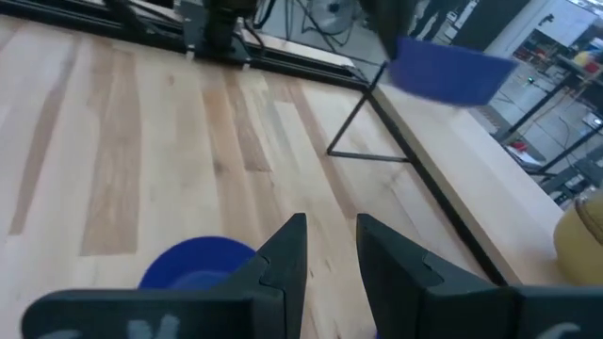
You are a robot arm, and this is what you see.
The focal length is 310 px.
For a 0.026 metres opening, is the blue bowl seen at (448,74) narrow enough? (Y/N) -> N
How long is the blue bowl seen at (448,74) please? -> 0.095 metres
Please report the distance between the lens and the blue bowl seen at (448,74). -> 0.260 metres
